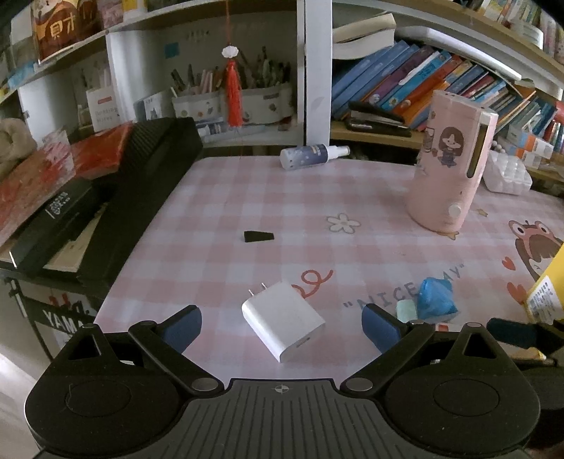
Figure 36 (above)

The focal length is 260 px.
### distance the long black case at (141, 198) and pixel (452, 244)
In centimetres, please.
Around 40.1 cm, point to point.

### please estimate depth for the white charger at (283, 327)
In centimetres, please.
18.3 cm or so.

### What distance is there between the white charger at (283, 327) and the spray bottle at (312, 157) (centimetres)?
Straight line: 29.4 cm.

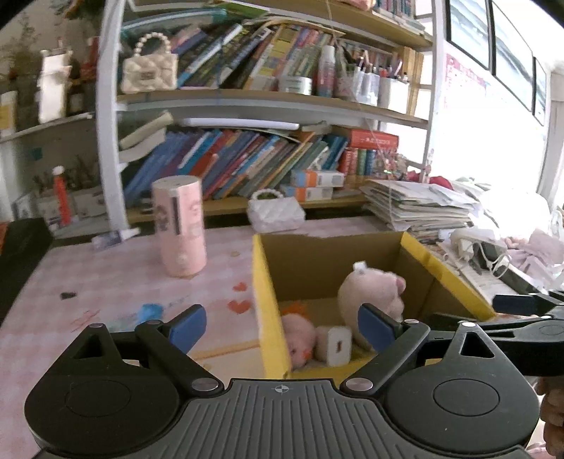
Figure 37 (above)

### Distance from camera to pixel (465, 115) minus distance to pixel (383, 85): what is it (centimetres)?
About 53.4 cm.

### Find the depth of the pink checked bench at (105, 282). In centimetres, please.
40.3 cm, roughly.

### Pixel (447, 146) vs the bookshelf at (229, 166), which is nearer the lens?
Pretty sure it's the bookshelf at (229, 166).

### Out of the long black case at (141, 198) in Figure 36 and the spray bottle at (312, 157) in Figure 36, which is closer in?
It looks like the long black case is nearer.

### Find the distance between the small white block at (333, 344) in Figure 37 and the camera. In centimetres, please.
I'd estimate 27.0 cm.

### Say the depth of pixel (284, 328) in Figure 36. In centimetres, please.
About 18.3 cm.

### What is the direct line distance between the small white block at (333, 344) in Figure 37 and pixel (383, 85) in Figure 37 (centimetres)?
69.6 cm

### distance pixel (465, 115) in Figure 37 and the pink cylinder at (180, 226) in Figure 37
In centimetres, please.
Roughly 162.9 cm.

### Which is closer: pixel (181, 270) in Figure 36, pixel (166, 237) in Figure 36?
Pixel (181, 270) in Figure 36 sits closer.

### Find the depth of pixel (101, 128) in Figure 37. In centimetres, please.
The camera is 42.7 cm from pixel (101, 128) in Figure 37.

